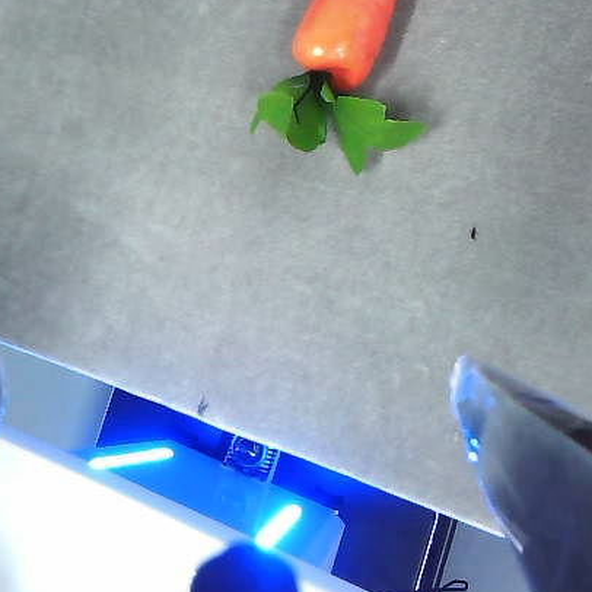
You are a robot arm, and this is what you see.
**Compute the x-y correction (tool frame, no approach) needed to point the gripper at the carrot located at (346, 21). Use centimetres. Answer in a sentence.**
Slide 5.3 centimetres to the right and 6.0 centimetres up.

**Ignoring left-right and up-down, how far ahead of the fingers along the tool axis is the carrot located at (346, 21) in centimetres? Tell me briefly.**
20.9 centimetres from the fingertips.

